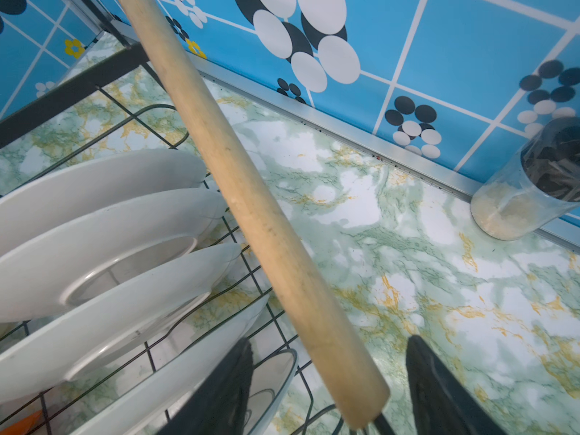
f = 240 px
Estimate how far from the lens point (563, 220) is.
23.7 centimeters

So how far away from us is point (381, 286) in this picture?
26.1 centimeters

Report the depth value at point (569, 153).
15.7 centimeters

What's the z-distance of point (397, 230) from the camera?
27.3 centimeters

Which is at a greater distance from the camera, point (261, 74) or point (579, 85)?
Point (261, 74)

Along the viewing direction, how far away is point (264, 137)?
34.3 centimeters

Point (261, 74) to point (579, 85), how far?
34.5 centimeters

